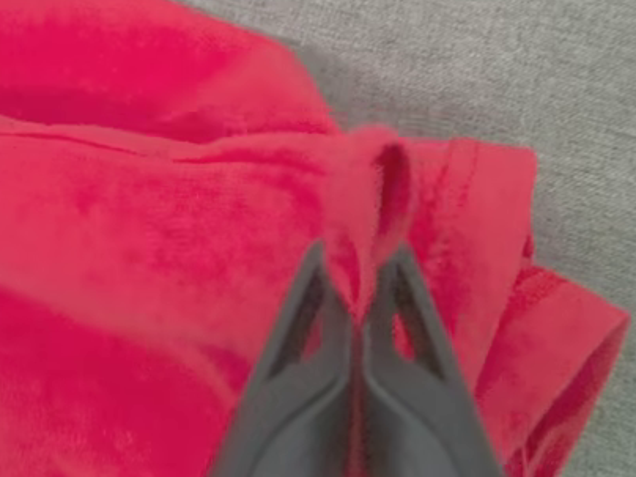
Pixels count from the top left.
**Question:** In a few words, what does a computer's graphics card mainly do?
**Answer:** Renders images for display.

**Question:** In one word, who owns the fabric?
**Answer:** Unknown

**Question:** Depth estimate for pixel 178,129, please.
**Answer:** 17.1 cm

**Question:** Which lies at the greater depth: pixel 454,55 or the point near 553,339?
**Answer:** Pixel 454,55

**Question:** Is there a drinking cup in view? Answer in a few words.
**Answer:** No, there isn't one.

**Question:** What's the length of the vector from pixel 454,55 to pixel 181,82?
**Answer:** 6.6 cm

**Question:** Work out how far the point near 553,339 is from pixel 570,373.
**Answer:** 0.7 cm

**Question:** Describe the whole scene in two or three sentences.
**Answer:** A bright pinkish-red piece of soft fabric lies in folds on a grey woven surface. A dark grey gripper reaches in from the bottom of the view, with a raised fold of the fabric at its tips.

